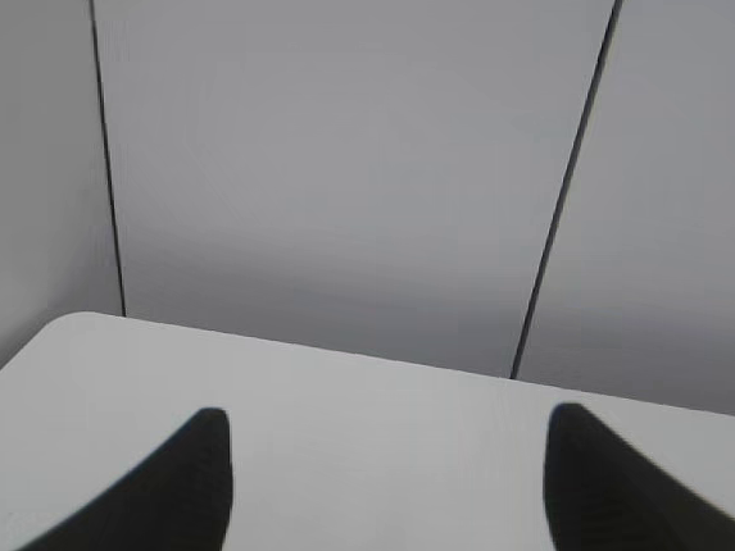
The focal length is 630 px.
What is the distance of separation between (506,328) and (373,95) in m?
0.23

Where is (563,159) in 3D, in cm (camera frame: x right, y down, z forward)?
(15.1, -9.0, 48.5)

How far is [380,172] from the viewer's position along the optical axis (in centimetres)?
50.9

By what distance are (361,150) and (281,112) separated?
69 millimetres

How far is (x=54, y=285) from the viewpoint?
543 millimetres

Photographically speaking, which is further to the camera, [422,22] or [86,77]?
[86,77]

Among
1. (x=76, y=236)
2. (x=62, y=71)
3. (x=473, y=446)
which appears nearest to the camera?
(x=473, y=446)

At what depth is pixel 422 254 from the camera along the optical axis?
1.757ft

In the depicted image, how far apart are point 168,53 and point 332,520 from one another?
0.36 metres

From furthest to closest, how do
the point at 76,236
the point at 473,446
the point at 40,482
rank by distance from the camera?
the point at 76,236, the point at 473,446, the point at 40,482

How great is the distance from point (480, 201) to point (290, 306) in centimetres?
19.9

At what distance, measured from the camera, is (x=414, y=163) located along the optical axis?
19.80 inches

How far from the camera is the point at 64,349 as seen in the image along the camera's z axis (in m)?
0.49

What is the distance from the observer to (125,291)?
0.60 m

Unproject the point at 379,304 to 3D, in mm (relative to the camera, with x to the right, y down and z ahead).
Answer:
(10, 26, 566)

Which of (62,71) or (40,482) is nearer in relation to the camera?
(40,482)

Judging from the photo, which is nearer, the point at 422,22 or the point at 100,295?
the point at 422,22

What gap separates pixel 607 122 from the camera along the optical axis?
0.47 metres

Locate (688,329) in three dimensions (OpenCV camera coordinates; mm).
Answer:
(275, 47, 542)

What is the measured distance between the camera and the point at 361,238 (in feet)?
1.76

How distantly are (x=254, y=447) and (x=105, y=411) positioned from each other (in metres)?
0.11

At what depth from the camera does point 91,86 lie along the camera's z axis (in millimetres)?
518

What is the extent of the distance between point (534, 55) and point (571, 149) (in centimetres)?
7.7
